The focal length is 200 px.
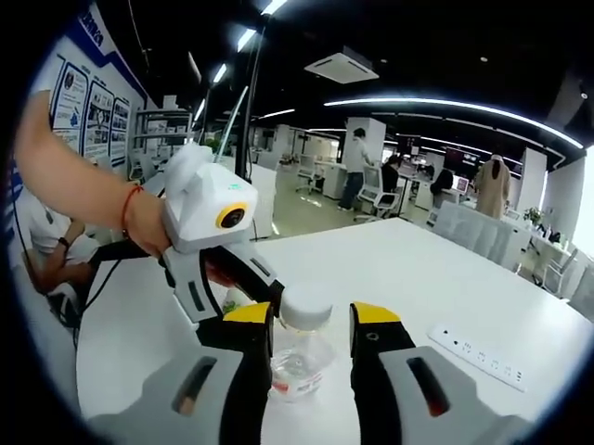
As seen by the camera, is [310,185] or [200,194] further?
[310,185]

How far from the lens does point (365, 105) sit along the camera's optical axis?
4.49 m

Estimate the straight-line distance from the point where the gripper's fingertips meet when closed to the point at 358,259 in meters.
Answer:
0.41

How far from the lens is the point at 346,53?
6.531ft

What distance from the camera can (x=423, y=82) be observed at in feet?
8.10

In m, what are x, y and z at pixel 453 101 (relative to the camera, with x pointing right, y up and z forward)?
(2.921, 2.297, 2.591)

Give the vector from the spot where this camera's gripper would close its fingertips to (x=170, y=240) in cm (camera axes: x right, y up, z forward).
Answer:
(-13.0, 3.4, 1.1)

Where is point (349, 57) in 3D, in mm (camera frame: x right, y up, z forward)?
(589, 2230, 2048)

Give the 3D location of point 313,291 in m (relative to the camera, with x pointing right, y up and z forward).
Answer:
(0.003, -0.047, 0.116)

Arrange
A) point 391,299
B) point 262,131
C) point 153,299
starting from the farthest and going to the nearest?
point 262,131 > point 391,299 > point 153,299

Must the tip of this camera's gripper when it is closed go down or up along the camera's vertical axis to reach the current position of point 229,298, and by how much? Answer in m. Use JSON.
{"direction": "down", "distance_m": 0.057}

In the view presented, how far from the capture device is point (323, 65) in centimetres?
240.7

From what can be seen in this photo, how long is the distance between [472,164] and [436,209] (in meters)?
1.12

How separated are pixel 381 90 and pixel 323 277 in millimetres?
4441

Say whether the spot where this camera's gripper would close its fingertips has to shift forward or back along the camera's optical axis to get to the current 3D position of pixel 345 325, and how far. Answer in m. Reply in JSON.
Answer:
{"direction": "forward", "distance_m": 0.157}

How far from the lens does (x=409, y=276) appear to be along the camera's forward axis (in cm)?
43.7

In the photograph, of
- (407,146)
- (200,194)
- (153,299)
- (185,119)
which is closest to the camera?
(200,194)

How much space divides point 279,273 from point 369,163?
2.99m

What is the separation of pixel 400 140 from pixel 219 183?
3664mm

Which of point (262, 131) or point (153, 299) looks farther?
point (262, 131)

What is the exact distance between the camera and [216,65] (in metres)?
2.58

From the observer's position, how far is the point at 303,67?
2697 millimetres

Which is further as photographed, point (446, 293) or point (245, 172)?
point (245, 172)

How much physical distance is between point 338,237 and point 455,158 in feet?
9.85

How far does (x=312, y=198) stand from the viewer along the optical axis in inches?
168.08

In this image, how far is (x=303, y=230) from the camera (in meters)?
2.62

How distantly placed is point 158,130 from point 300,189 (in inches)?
159.28
